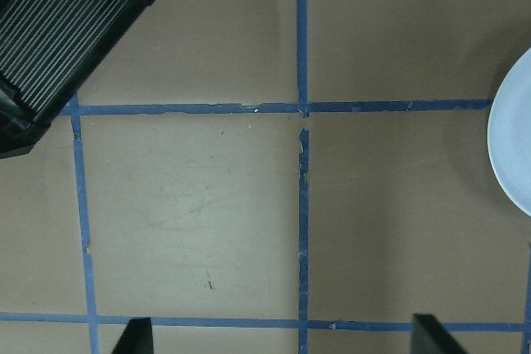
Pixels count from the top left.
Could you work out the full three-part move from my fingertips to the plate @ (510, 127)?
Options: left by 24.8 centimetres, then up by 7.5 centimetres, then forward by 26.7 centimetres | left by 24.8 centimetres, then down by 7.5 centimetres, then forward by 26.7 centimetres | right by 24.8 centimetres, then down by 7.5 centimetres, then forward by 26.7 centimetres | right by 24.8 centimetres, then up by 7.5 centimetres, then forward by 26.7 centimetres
right by 24.8 centimetres, then up by 7.5 centimetres, then forward by 26.7 centimetres
